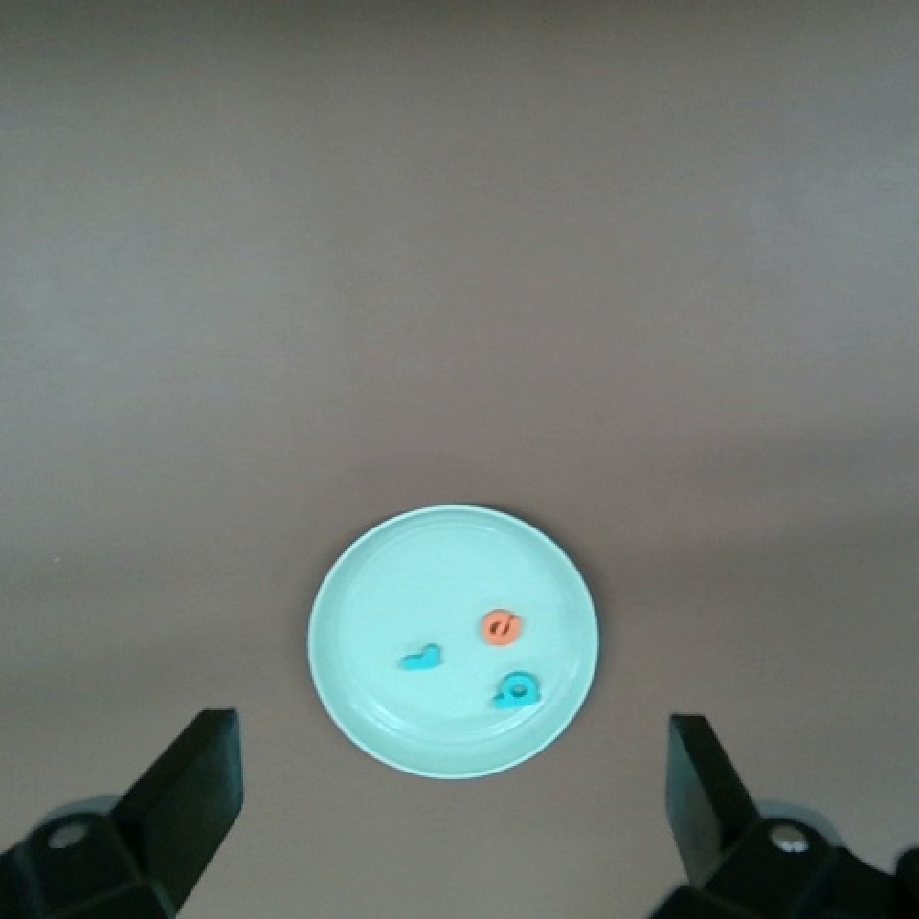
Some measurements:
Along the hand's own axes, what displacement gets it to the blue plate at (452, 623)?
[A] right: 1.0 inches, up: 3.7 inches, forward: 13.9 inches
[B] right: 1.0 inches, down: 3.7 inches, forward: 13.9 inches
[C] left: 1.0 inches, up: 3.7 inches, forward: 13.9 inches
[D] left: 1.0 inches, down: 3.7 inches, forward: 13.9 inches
D
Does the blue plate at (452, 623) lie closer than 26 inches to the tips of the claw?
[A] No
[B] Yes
B
